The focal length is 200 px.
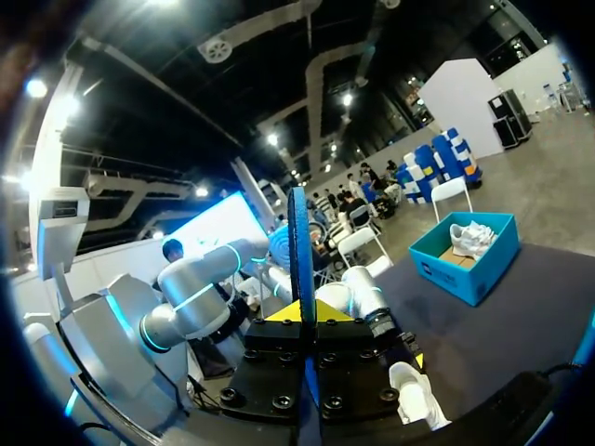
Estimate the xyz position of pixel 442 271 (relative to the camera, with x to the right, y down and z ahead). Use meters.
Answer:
(0.429, 0.140, 0.518)

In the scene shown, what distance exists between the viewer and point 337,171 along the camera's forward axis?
22.411 feet

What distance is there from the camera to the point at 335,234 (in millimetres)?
3376

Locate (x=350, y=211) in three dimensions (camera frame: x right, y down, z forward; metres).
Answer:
(0.845, -0.359, 4.023)

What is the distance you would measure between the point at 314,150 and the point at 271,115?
92.85 inches

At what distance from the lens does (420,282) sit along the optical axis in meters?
0.69

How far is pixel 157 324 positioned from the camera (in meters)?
0.34

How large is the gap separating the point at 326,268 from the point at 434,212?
230.3 cm

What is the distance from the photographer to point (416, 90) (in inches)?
169.70

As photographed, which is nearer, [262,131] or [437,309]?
[437,309]

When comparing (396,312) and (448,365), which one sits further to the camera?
(396,312)

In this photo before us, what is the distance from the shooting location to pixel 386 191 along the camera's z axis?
17.382 feet

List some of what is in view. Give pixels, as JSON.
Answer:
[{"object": "white shoe", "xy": [414, 390]}, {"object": "insole", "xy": [299, 242]}]

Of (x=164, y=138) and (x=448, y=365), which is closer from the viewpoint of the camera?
(x=448, y=365)

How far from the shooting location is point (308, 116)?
558.9 centimetres

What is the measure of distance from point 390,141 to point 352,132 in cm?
149.9

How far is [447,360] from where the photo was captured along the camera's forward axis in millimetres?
314

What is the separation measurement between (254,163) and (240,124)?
1816 millimetres
